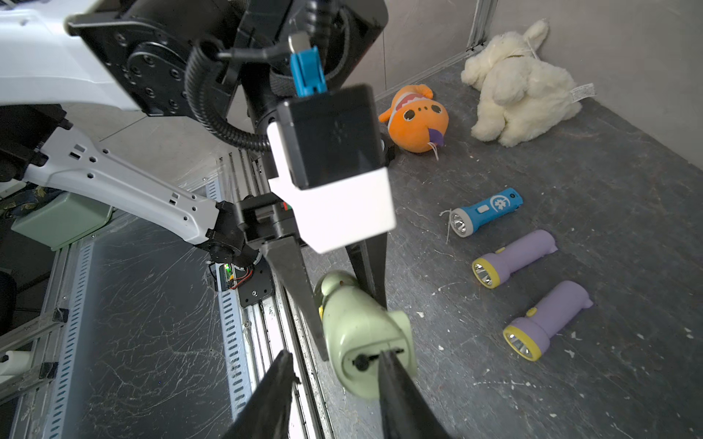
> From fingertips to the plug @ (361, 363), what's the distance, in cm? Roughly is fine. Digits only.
2
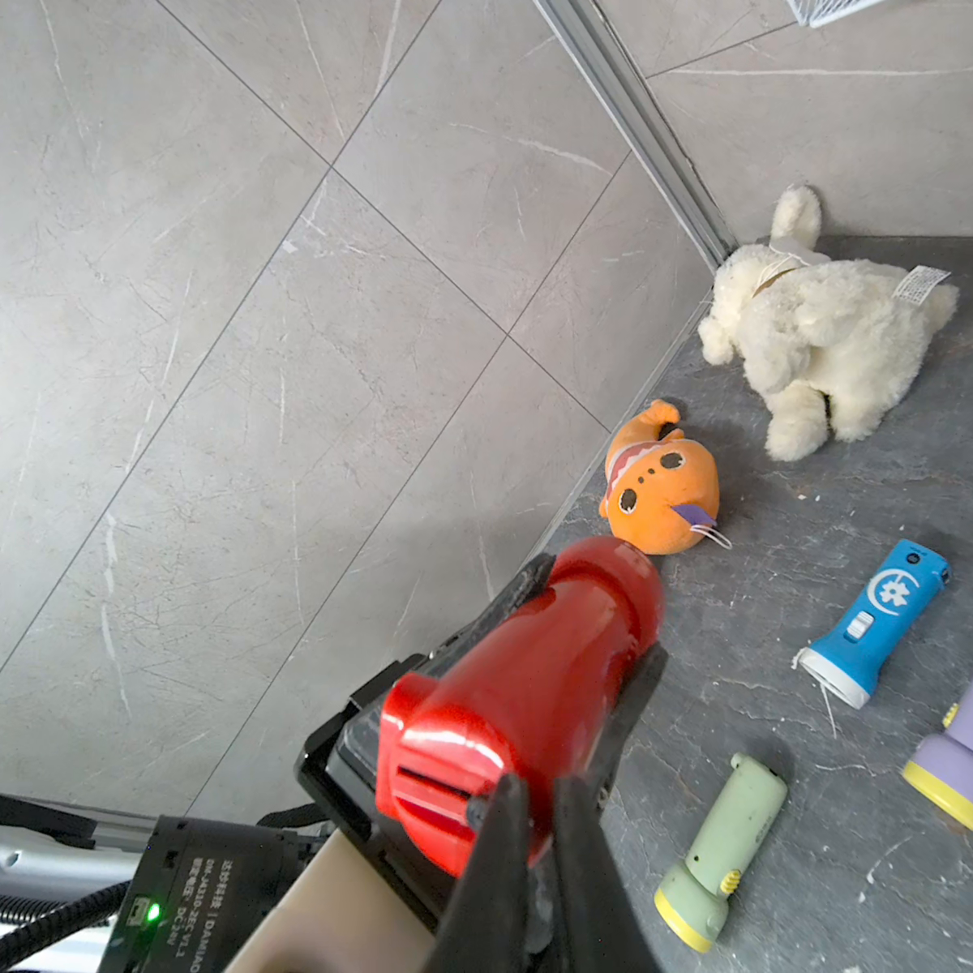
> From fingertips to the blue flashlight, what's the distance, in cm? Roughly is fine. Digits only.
37
